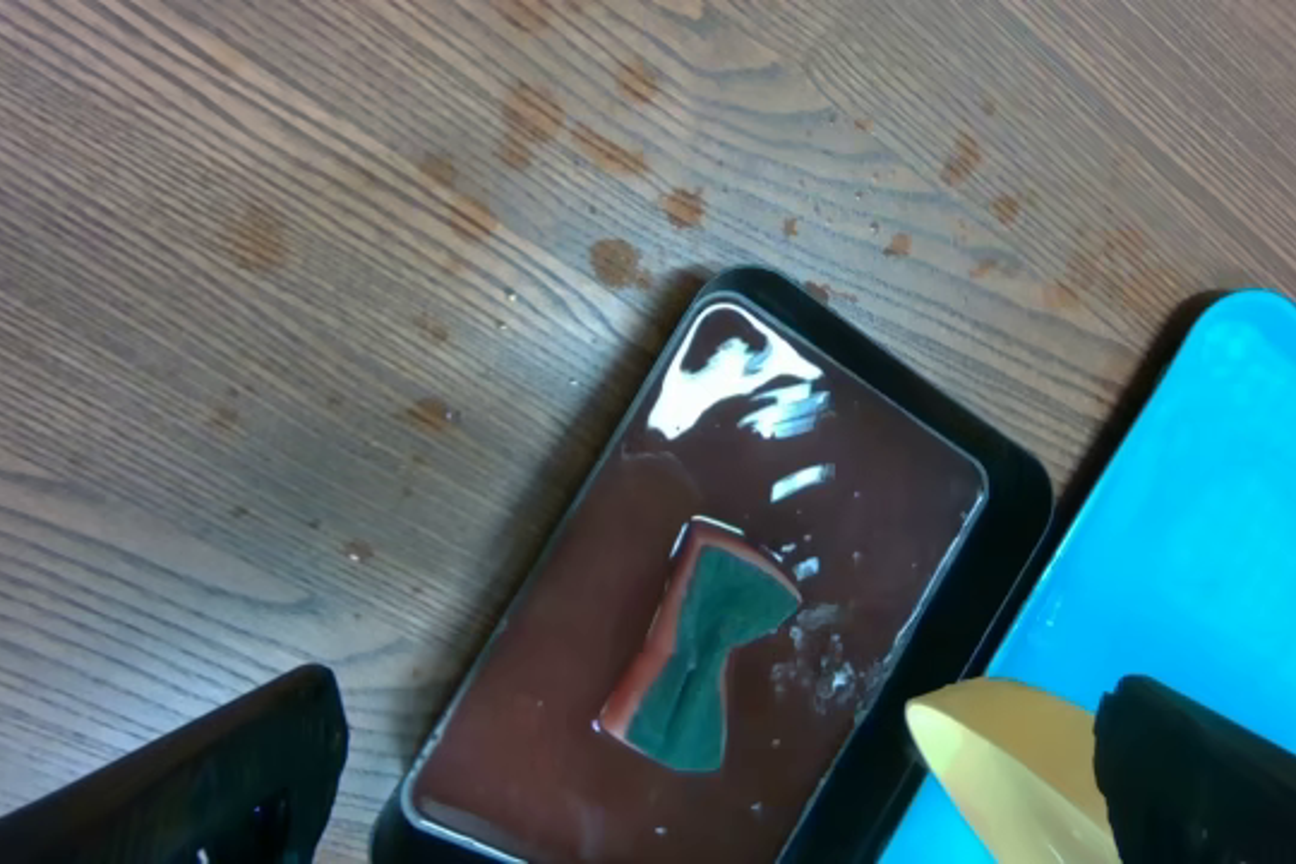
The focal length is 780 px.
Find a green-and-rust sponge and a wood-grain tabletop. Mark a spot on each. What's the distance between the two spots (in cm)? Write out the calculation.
Green-and-rust sponge: pixel (702, 646), depth: about 32.0 cm
Wood-grain tabletop: pixel (267, 265), depth: about 28.2 cm
Gap in the image plane: about 21.7 cm
Depth gap = 32.0 - 28.2 = 3.8 cm
Total distance = sqrt(gap in the image plane^2 + depth gap^2) = sqrt(21.7^2 + 3.8^2) = 22.0 cm
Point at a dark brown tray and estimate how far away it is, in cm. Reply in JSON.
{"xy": [553, 649], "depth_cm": 32.2}
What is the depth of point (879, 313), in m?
0.353
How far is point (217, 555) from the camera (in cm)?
28.7
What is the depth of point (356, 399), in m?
0.296
